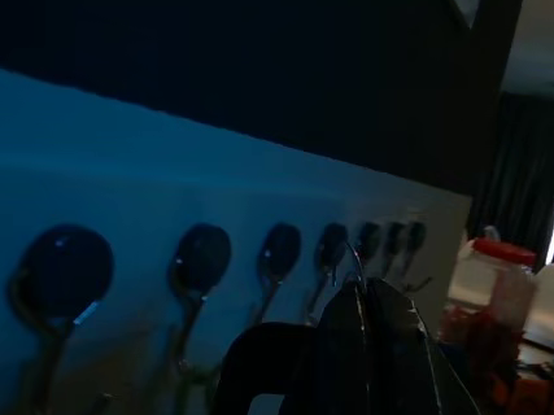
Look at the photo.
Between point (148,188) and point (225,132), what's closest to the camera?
Point (148,188).

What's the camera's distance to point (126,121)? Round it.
12 cm.

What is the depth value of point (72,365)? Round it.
12 cm.

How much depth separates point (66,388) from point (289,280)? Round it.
8 cm.

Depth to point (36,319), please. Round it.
11 cm.

